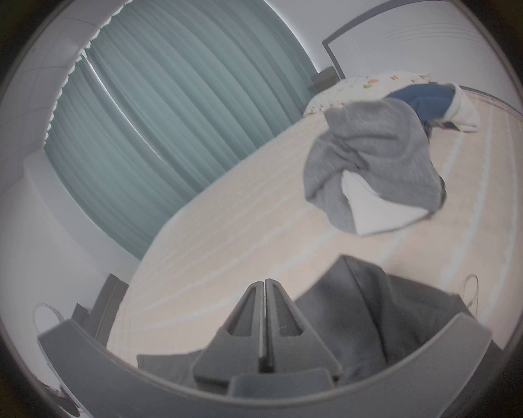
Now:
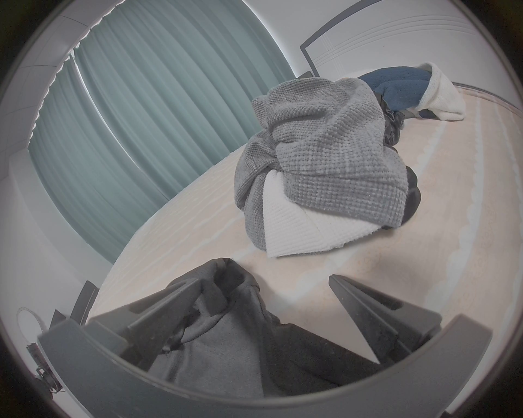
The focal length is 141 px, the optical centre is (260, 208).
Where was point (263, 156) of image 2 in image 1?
[338, 159]
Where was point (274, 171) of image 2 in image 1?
[347, 171]
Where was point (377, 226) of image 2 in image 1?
[428, 212]
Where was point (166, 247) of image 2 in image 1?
[222, 238]
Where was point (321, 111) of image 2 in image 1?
[394, 136]
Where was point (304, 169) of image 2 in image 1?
[396, 178]
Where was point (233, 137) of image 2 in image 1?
[256, 129]
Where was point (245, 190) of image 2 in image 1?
[319, 185]
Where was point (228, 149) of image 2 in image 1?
[252, 142]
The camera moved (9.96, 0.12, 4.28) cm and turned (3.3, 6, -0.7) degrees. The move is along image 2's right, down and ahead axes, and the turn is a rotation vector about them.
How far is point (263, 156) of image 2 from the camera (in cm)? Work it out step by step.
Match in image 1: (338, 159)
Lens distortion: too large to triangulate
Estimated depth ≈ 17.6 cm
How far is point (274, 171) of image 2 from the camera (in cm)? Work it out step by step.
Match in image 1: (347, 171)
Lens distortion: too large to triangulate
Estimated depth ≈ 16.8 cm
